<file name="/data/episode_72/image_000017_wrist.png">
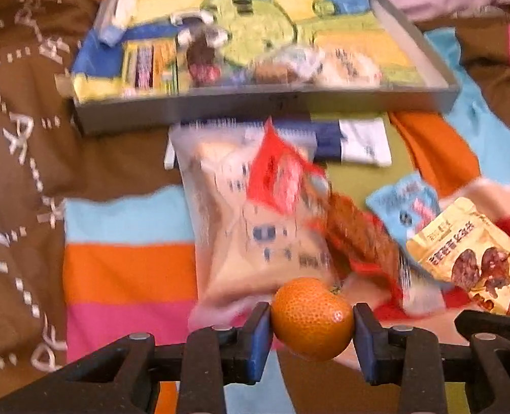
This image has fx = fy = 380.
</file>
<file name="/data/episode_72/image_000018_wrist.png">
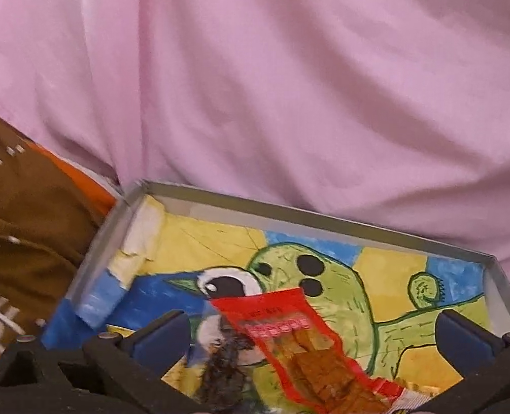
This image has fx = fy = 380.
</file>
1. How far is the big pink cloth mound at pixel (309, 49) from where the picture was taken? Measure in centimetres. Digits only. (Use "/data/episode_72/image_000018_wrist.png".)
30.3
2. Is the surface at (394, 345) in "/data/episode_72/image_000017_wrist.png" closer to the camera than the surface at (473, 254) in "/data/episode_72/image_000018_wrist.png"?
Yes
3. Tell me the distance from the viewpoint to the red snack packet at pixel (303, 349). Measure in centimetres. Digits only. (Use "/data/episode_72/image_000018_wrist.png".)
23.8
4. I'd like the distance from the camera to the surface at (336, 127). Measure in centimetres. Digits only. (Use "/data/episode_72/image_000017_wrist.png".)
29.0
